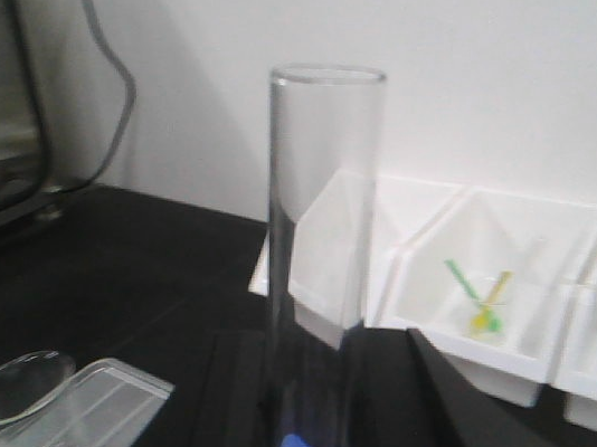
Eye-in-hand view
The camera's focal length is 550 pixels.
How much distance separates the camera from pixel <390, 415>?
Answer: I'd say 3.3 inches.
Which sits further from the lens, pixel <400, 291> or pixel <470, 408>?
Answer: My answer is pixel <400, 291>.
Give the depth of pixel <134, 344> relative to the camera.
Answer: The depth is 25.9 inches.
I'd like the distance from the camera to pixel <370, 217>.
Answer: 3.8 inches.
